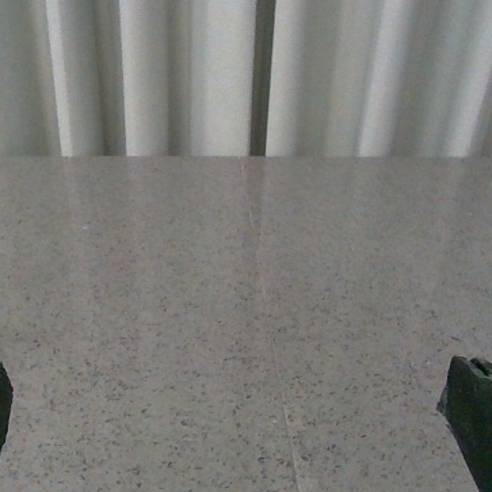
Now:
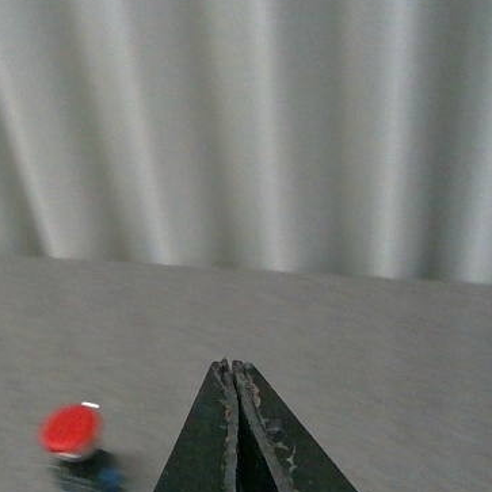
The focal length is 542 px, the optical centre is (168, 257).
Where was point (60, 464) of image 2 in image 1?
out of view
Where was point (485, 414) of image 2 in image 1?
[99, 214]
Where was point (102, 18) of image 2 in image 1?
out of view
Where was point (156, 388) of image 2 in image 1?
out of view
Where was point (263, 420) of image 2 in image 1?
on the gripper
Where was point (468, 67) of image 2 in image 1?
out of view
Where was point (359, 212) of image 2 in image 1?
[42, 105]
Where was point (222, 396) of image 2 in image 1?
on the gripper
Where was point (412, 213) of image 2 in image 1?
[75, 99]
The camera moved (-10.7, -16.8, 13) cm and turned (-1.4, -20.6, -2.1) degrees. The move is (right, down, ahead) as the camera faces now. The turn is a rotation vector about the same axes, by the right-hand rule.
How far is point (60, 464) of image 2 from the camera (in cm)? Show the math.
Match in image 1: out of view, so can't triangulate
Estimated depth ≈ 34.6 cm
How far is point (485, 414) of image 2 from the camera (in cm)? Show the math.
Match in image 1: (99, 214)
Lens distortion: small
Corrected for the turn = (99, 214) rotated by (1.4, 20.6, 2.1) degrees = (299, 201)
Shift in y = 201 - 414 = -213 px
Pixels from centre = 201 - 257 = -56 px
Depth = (focal length · move down - pixels from centre · move ahead) / shift = (542 · (-16.8) - (-56) · 13) / (-213) = (-9105.6 - (-728)) / (-213) = -8377.6 / (-213) = 39.3 cm
